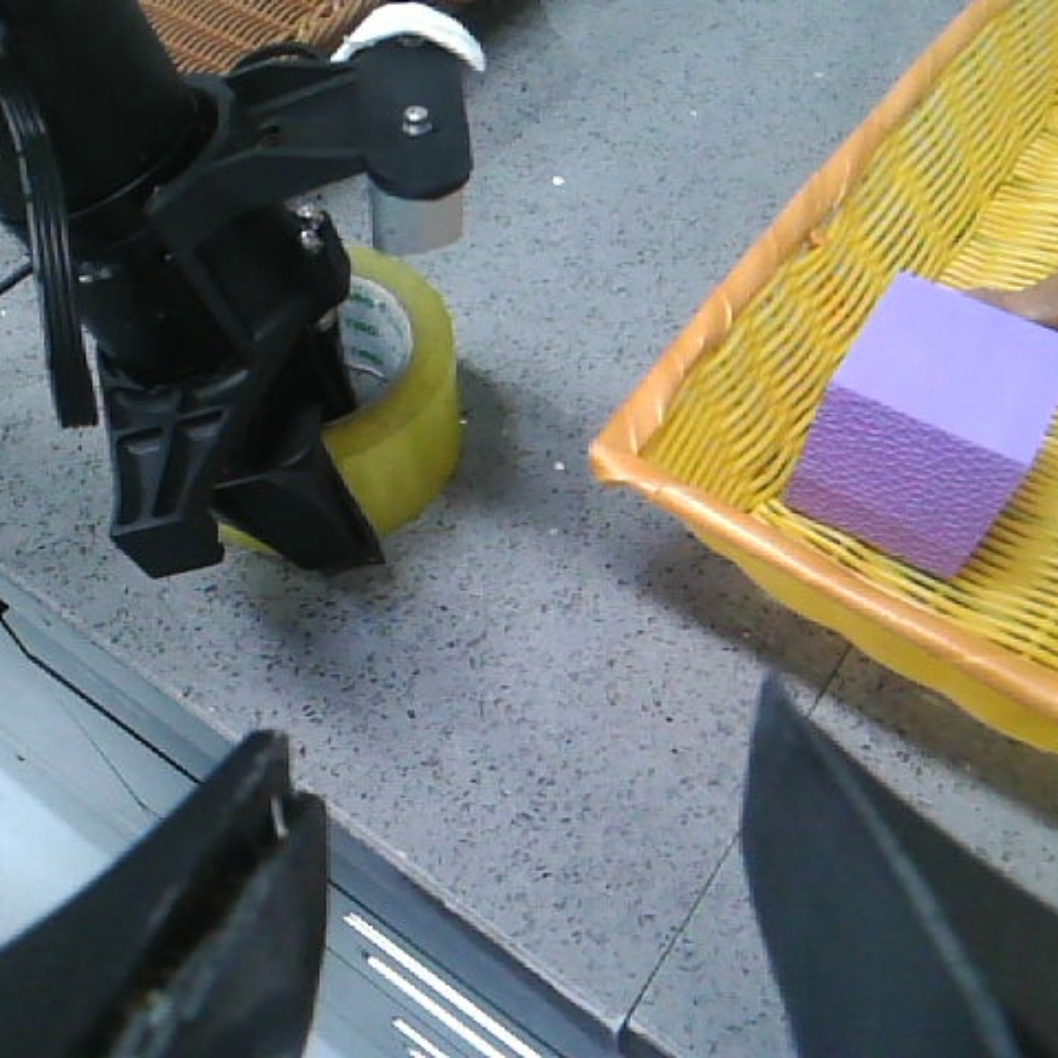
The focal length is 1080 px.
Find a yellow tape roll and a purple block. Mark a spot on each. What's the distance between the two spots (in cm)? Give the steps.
Yellow tape roll: at (395, 446), depth ≈ 35.5 cm
Purple block: at (944, 395), depth ≈ 31.6 cm
Difference across the image ≈ 16.4 cm
Depth difference = 35.5 − 31.6 = 3.9 cm
Total distance = √(difference across the image² + depth difference²) = √(16.4² + 3.9²) = 16.9 cm
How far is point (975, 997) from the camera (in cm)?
6.5
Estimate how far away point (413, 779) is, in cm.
32.9
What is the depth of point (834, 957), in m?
0.089
